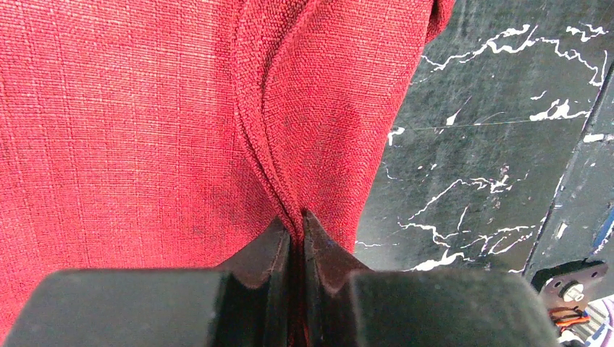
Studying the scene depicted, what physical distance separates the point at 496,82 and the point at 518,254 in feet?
0.46

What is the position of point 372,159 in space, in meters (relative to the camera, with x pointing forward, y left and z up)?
(0.138, -0.031, 0.008)

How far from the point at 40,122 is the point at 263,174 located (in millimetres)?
77

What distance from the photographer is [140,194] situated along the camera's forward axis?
12.3 cm

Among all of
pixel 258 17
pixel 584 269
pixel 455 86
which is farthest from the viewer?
pixel 584 269

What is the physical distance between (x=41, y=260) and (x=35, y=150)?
1.87 inches

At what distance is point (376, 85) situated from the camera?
0.408 ft

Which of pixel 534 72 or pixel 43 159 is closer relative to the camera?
pixel 43 159

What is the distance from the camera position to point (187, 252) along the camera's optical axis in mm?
139

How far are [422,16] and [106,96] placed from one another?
0.387 feet

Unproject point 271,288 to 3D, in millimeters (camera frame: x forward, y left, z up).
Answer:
(62, 6, -22)

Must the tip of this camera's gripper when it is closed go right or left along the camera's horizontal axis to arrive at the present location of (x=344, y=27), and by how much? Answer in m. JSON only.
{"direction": "right", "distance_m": 0.018}

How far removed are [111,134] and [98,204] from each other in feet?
0.10

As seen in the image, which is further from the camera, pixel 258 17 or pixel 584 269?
pixel 584 269

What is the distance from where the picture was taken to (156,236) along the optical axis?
5.18 inches

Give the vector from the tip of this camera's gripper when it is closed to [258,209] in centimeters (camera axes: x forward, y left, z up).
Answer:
(-1.1, 1.6, 0.3)

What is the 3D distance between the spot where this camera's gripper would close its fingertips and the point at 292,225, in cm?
3.0

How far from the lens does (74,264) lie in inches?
5.01

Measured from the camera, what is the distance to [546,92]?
166mm

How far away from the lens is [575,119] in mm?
181

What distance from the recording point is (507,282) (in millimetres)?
33

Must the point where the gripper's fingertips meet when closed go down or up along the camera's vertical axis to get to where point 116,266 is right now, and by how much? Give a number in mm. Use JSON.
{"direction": "down", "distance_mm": 21}

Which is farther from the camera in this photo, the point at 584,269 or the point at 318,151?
the point at 584,269

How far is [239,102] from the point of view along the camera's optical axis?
0.362ft

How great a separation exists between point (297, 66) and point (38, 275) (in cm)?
13.3

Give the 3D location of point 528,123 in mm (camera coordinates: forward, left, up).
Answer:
(173, -127, 30)

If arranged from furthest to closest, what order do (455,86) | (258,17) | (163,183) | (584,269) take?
(584,269), (455,86), (163,183), (258,17)
